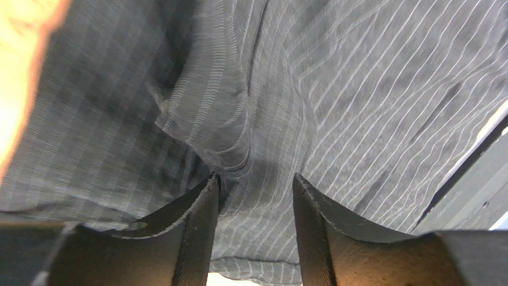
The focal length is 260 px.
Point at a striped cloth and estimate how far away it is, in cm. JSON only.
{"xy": [341, 90], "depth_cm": 19.7}
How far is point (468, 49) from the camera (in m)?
0.21
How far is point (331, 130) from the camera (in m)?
0.21
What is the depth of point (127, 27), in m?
0.15
